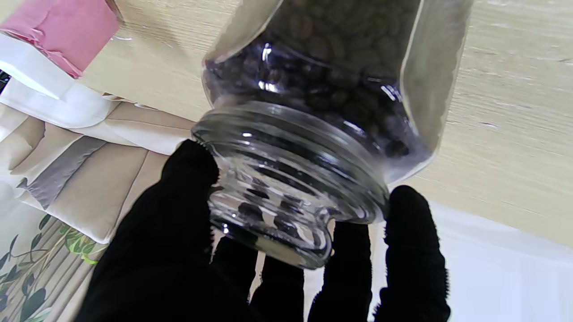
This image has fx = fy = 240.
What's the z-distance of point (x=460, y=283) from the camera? 34.8 cm
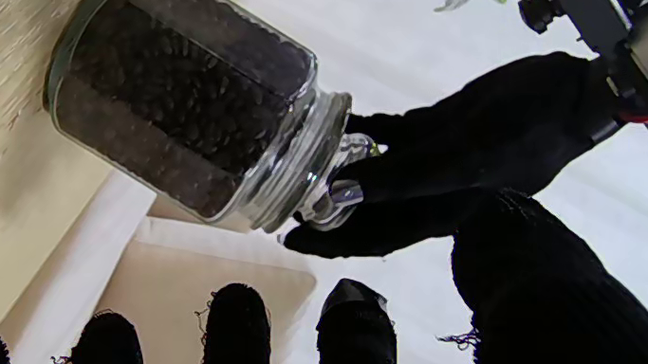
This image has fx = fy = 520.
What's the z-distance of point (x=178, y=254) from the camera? 58.0 cm
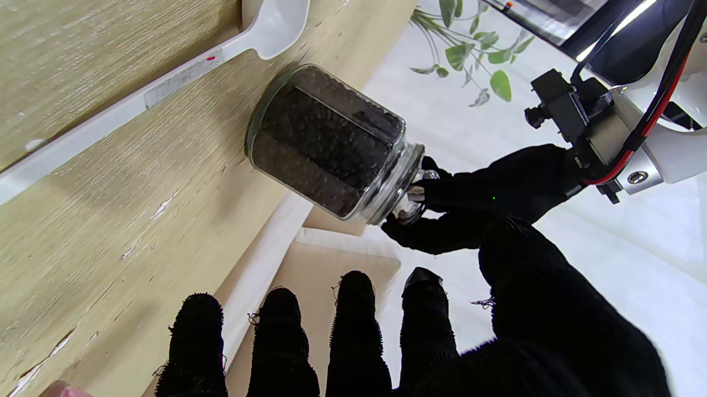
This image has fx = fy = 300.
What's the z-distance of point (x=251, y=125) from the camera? 25.8 cm
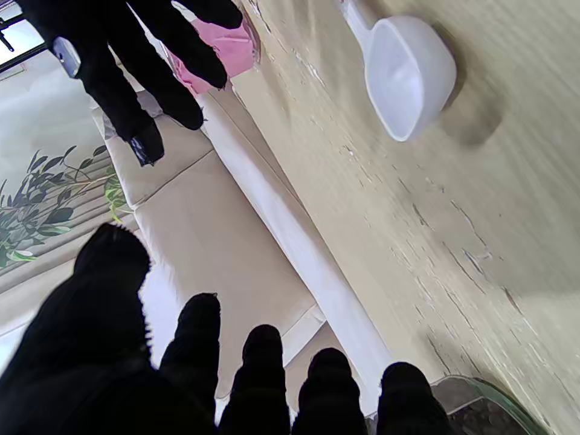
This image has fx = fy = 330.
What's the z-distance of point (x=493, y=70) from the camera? 13.0 cm
